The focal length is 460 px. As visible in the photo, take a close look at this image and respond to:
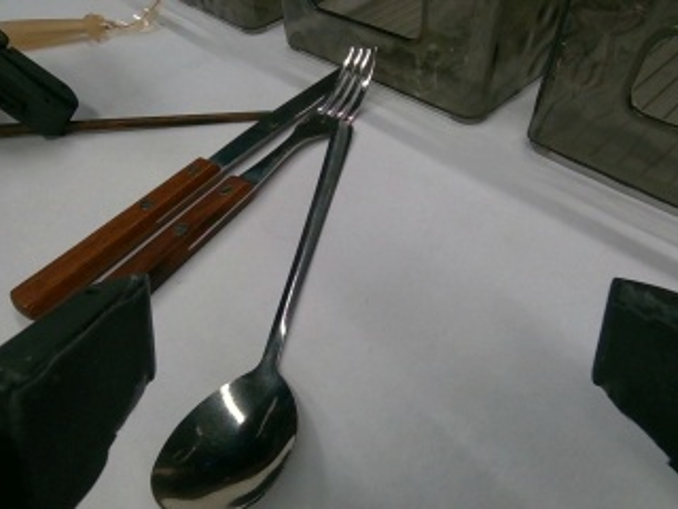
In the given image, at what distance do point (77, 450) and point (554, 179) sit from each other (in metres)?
0.192

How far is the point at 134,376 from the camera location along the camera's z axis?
0.079 meters

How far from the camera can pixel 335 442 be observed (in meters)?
0.132

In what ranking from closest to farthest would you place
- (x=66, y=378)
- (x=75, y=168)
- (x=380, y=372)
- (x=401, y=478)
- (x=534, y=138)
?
(x=66, y=378), (x=401, y=478), (x=380, y=372), (x=534, y=138), (x=75, y=168)

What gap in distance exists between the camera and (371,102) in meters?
0.245

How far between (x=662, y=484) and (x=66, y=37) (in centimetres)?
42.0

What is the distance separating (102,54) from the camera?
0.319 m

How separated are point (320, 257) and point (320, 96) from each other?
111mm

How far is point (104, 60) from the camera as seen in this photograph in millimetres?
311

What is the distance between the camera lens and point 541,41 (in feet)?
0.745

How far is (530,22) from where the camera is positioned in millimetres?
212

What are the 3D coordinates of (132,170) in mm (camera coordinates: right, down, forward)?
(-103, -42, 226)

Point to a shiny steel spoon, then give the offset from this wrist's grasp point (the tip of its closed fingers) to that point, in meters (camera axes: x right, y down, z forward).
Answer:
[240,431], offset (-0.032, 0.040, 0.009)

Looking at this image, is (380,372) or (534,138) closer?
(380,372)

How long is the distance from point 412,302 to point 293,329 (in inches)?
1.66

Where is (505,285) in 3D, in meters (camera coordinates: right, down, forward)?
(0.058, 0.011, 0.162)

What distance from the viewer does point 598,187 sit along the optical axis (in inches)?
7.46
